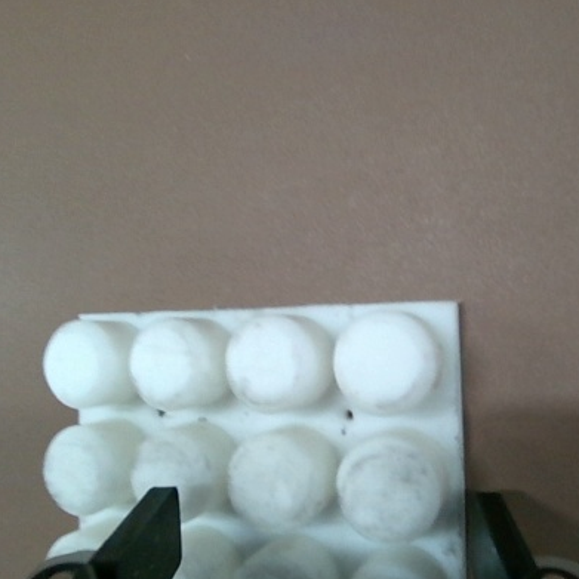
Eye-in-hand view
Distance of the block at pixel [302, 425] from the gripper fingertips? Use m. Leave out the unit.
0.026

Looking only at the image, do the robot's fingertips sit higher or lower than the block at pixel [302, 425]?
lower

